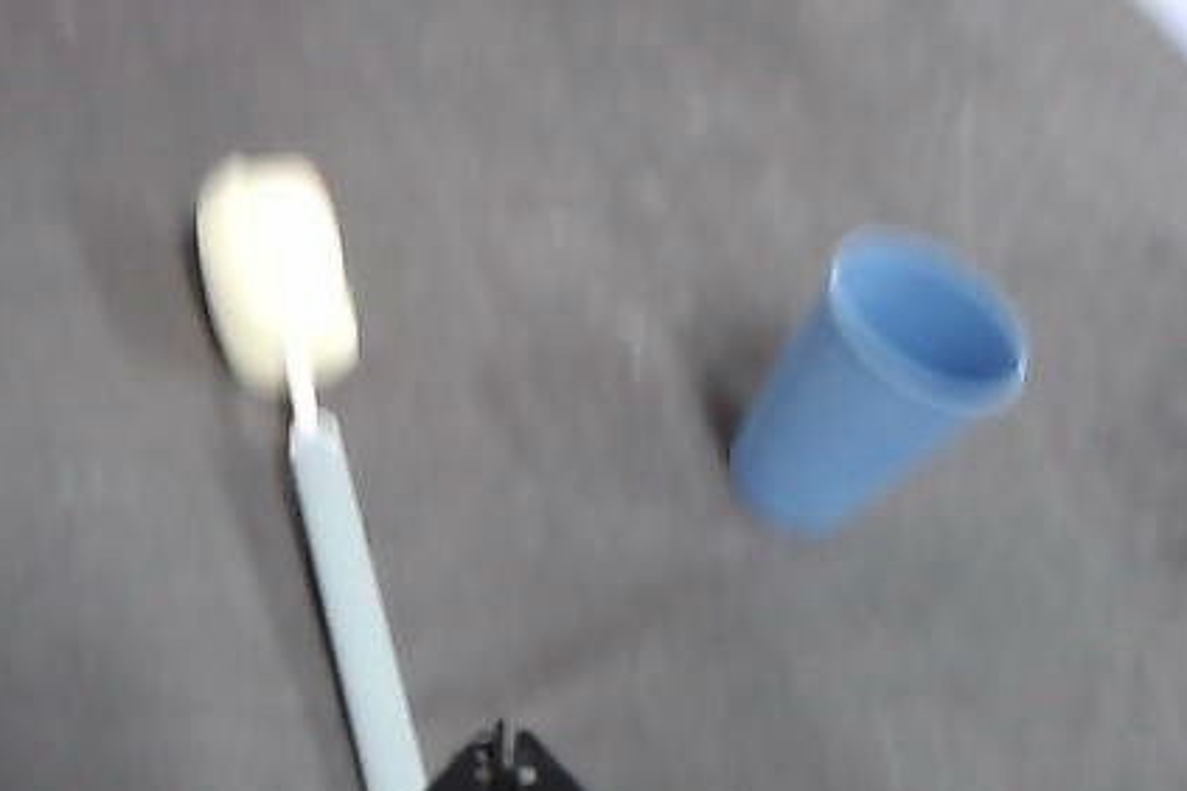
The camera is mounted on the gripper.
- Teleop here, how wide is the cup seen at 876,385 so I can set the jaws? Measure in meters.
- Somewhere near 0.072 meters.
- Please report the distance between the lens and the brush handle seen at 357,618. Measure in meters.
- About 0.419 meters from the camera.
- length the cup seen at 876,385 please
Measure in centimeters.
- Around 12.1 centimeters long.
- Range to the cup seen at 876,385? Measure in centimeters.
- Roughly 45.8 centimeters.
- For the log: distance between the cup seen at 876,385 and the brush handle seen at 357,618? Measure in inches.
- About 8.0 inches.
